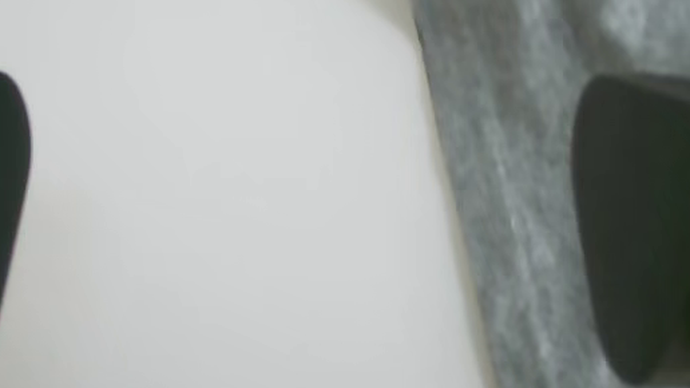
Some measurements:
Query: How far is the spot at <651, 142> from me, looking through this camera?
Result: 8 centimeters
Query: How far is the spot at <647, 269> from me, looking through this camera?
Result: 8 centimeters
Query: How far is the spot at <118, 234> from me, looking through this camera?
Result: 32 centimeters
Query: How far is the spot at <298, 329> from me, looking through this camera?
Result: 29 centimeters
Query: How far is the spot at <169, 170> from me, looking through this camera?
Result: 31 centimeters
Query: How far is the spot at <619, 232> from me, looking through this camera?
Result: 9 centimeters
